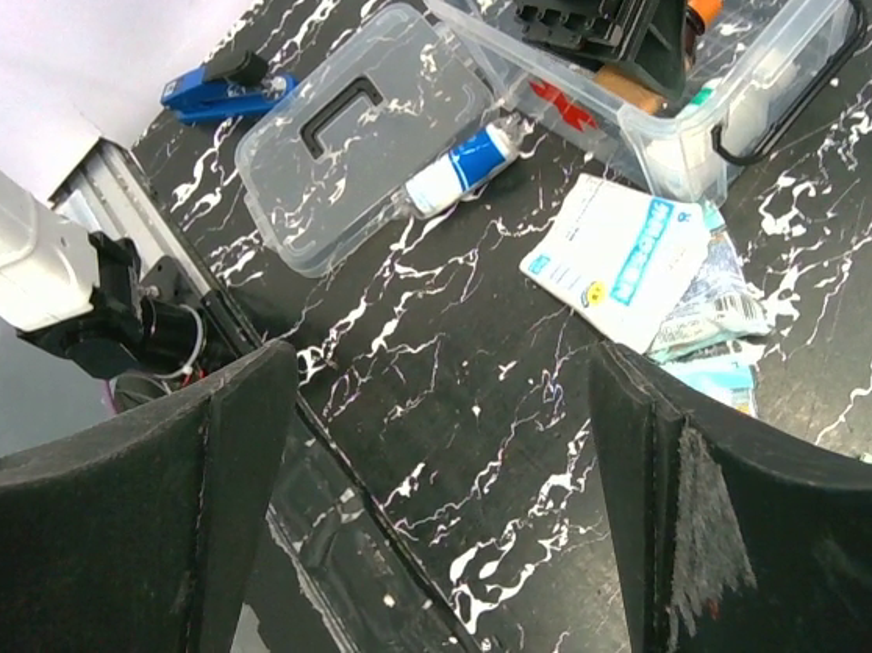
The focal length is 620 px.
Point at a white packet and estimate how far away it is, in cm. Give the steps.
Position in the image: (621, 253)
Opposite edges: (580, 311), (656, 198)
Size in the image = sqrt((656 - 580)^2 + (311 - 198)^2) = 136 px
True size: about 8.6 cm
Distance = focal length * true size / size in the image = 620 * 8.6 / 136 = 39.2 cm
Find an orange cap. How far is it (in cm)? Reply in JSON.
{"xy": [704, 0], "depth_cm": 36.7}
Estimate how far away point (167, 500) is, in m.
0.083
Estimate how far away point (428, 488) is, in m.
0.417
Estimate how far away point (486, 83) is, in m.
0.501
